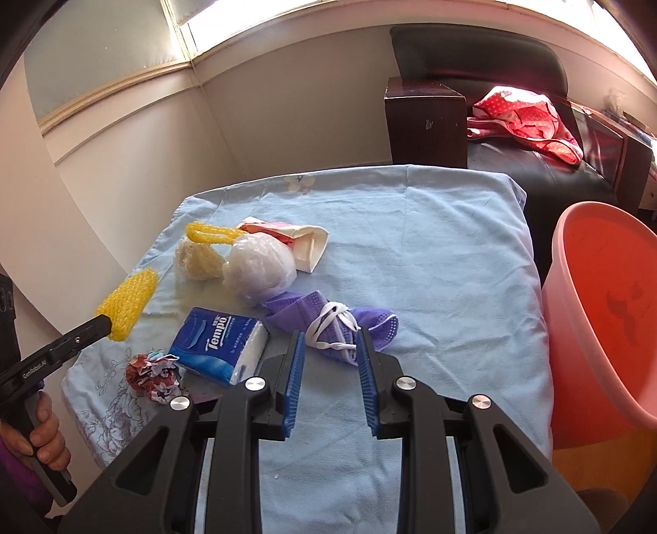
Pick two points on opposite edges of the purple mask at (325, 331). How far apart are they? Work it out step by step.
Actual span ≈ 3.3 cm
Edges: (321, 349), (334, 302)
Span in pixels = √((334 − 321)² + (349 − 302)²) = 49 px
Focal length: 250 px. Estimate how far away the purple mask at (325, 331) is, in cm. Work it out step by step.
Depth = focal length × actual span ÷ span in pixels = 250 × 3.3 ÷ 49 = 16.8 cm
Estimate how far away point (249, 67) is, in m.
0.914
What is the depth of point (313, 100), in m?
1.037
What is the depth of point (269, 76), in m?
0.950
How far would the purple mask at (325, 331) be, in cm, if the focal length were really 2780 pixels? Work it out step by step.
Depth = focal length × actual span ÷ span in pixels = 2780 × 3.3 ÷ 49 = 187.2 cm
